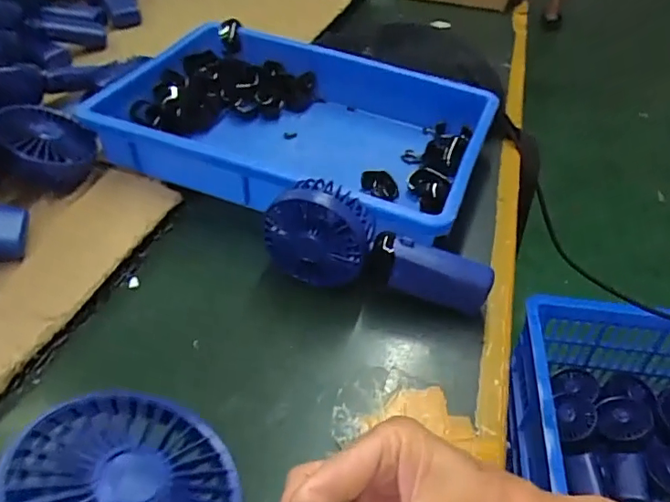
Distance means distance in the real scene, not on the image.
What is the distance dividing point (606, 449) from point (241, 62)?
0.767 meters

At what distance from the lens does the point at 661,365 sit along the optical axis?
2.906 ft

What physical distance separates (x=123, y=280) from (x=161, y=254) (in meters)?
0.041

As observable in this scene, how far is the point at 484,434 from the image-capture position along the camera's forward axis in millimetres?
341

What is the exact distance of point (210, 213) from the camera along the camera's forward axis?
0.504m

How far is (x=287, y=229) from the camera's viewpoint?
0.408m

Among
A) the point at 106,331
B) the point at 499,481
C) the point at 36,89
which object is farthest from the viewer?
the point at 36,89

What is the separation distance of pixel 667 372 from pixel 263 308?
0.808m

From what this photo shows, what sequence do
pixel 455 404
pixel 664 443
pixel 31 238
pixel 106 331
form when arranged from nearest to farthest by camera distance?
1. pixel 455 404
2. pixel 106 331
3. pixel 31 238
4. pixel 664 443

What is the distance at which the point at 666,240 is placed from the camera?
163.1 cm

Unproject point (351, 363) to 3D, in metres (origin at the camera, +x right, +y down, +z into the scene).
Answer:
(0.013, 0.084, 0.384)

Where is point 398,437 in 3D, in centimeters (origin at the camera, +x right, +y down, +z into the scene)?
(2.9, 8.5, 23.6)

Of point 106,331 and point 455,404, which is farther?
point 106,331

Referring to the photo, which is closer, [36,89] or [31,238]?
[31,238]

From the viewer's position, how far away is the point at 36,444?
189 mm

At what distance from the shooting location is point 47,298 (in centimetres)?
40.3

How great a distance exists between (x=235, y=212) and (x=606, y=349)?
0.726 metres

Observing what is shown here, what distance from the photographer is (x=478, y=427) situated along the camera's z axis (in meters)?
0.345

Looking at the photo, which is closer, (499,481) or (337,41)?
(499,481)

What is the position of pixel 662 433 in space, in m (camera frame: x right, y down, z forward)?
(0.526, 0.293, 0.828)

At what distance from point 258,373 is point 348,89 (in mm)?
368

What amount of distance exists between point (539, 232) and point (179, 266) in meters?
1.147

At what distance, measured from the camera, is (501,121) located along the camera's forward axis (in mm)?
594
